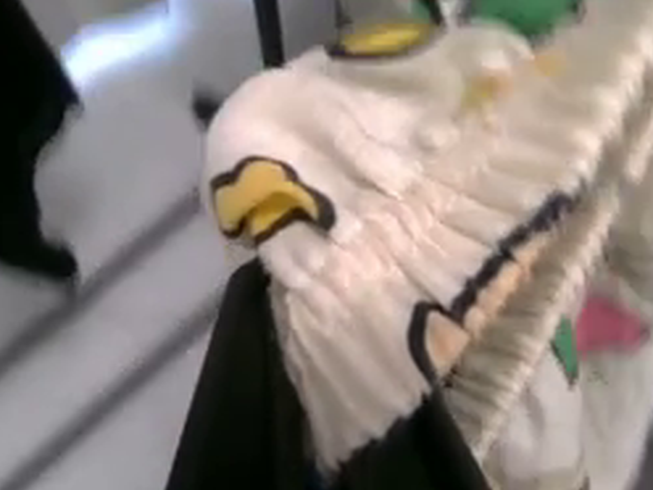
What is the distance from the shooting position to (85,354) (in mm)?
1047

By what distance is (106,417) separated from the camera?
100.3 cm

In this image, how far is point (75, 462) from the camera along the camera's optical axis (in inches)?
38.38

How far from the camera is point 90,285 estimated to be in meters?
1.096

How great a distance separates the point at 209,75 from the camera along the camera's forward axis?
1253mm

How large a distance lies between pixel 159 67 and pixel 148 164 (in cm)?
17.0

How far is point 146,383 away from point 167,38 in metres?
0.544

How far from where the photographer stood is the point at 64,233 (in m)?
1.136

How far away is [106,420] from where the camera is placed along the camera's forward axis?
3.284ft

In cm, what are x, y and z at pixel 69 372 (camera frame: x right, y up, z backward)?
(-32.5, -16.1, -103.4)

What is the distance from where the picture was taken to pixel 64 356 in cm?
104.4

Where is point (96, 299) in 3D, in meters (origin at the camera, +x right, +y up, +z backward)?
(-0.303, -0.070, -1.085)

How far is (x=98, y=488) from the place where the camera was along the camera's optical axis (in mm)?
960

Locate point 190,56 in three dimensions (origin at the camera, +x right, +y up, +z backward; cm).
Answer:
(-20.5, 27.9, -126.6)
